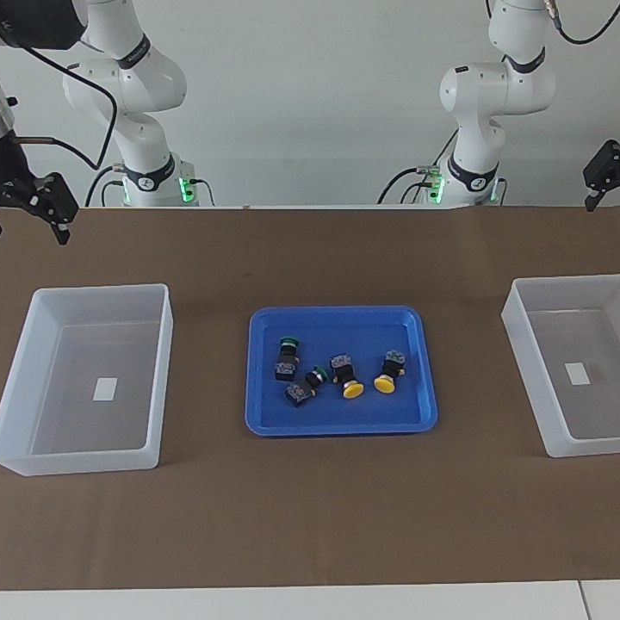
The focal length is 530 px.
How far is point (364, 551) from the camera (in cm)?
80.9
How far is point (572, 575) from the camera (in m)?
0.792
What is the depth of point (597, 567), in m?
0.802
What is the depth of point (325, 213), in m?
1.239
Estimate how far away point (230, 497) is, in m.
0.853
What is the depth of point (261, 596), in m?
0.772
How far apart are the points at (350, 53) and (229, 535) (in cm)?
139.0
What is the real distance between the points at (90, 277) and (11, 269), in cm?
17.0
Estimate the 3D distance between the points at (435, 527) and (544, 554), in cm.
16.8
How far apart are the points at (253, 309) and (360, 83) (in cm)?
98.2
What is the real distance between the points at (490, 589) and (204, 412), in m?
0.536
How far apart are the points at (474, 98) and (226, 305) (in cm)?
68.1
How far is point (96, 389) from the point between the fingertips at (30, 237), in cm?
34.6
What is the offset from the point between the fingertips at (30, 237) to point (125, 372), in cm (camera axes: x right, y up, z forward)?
2.7, -21.3, 27.2
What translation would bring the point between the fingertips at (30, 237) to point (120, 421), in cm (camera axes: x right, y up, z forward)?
3.9, -29.2, 21.6
